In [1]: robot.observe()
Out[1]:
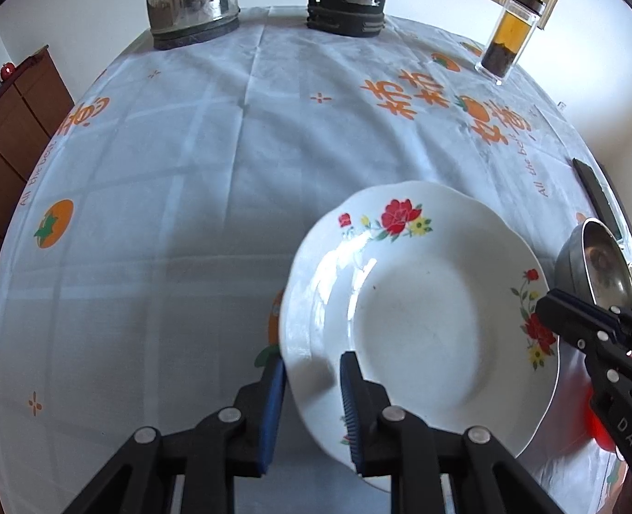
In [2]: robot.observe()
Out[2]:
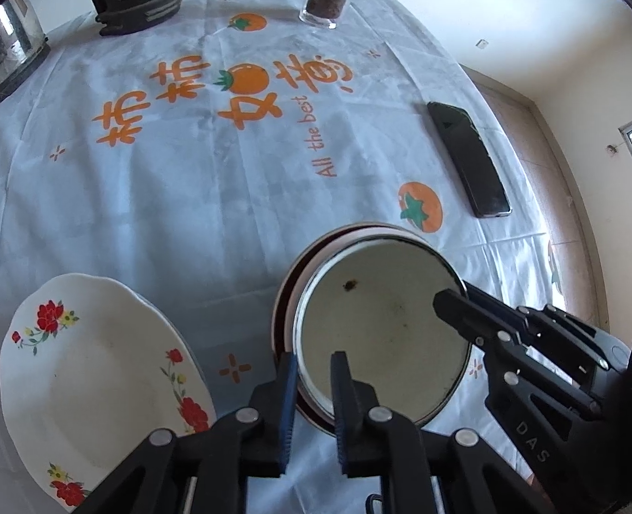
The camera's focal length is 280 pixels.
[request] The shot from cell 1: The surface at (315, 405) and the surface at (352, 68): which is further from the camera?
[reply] The surface at (352, 68).
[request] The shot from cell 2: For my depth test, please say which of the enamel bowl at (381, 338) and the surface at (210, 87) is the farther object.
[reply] The surface at (210, 87).
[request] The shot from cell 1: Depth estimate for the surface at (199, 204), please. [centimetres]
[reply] 19.6 centimeters.
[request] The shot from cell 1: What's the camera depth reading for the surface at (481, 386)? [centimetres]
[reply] 14.0 centimeters.
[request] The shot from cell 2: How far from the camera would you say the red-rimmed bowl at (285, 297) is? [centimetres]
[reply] 13.4 centimeters.
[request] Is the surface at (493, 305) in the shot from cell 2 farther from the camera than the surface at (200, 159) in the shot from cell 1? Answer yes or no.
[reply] No.
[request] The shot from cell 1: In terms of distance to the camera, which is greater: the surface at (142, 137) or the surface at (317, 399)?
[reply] The surface at (142, 137).
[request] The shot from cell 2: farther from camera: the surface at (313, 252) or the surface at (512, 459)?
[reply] The surface at (512, 459).
